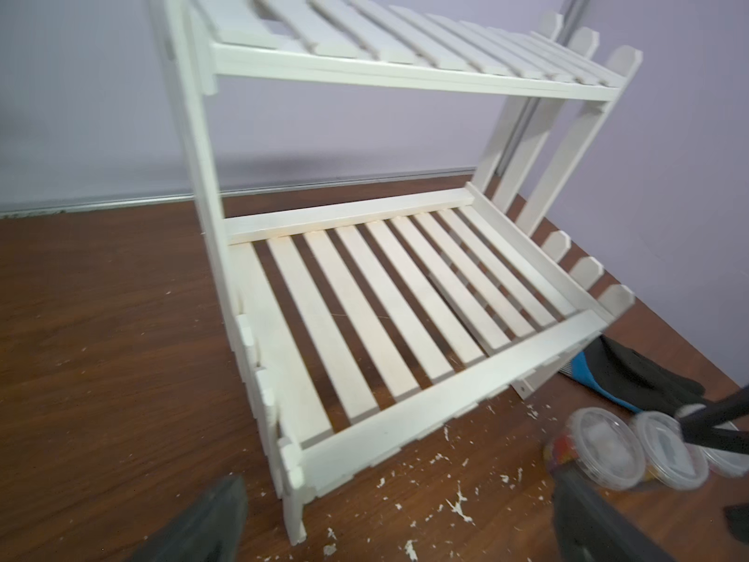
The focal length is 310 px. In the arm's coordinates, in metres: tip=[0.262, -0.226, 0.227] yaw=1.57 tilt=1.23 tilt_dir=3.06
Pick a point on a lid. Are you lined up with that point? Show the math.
Lid: pixel (608, 447)
Where the gripper would land if lowered vertically: below the picture
Gap right in the picture ≈ 0.250 m
Gap up in the picture ≈ 0.086 m
Picture right, in the arm's axes = (cos(yaw), sin(yaw)) = (cos(1.57), sin(1.57)) = (0.001, 1.000)
Picture up, in the arm's axes = (-sin(yaw), cos(yaw)) = (-1.000, 0.001)
Move = gap right × picture right + gap up × picture up = 0.250 × (0.001, 1.000) + 0.086 × (-1.000, 0.001) = (-0.086, 0.250) m
New position = tip + move = (0.262, -0.226) + (-0.086, 0.250) = (0.176, 0.024) m
Distance to move = √((-0.086)² + 0.250²) = 0.264 m
Lined up (within 0.02 m)? 0.264 ≥ 0.02, so no
